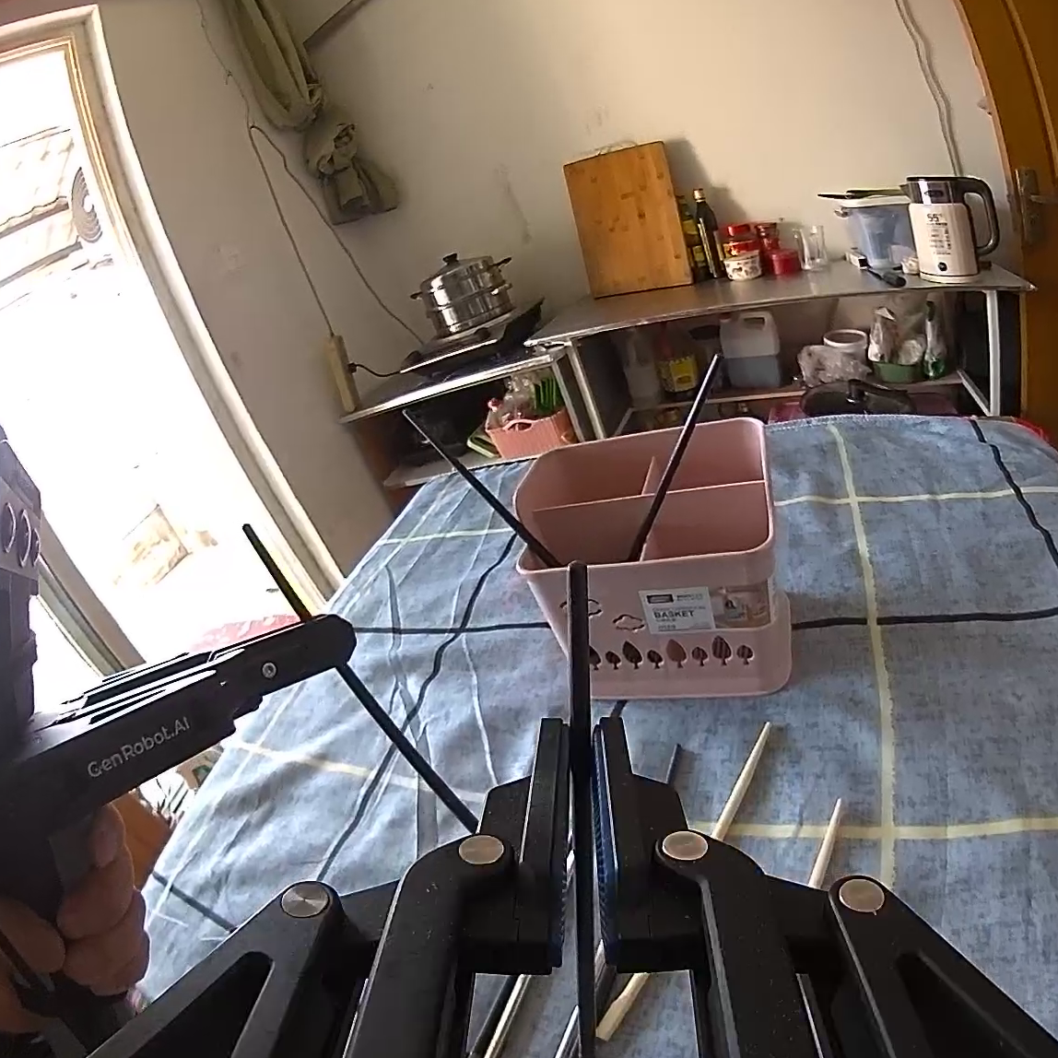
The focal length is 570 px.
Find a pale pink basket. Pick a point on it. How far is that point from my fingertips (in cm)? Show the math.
Where the fingertips would meet: pixel (579, 750), depth ~ 12.9 cm
Pale pink basket: pixel (698, 534), depth ~ 33.1 cm
Ahead = object depth - fingertip depth = 33.1 - 12.9 = 20.2 cm
Right of the fingertips ~ 7.2 cm
Down from the fingertips ~ -7.2 cm
Distance = sqrt(ahead**2 + right**2 + down**2) = sqrt(20.2**2 + 7.2**2 + (-7.2)**2) = 22.6 cm
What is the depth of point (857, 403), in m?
1.208
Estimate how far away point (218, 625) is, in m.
2.374
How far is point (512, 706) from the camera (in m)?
0.391
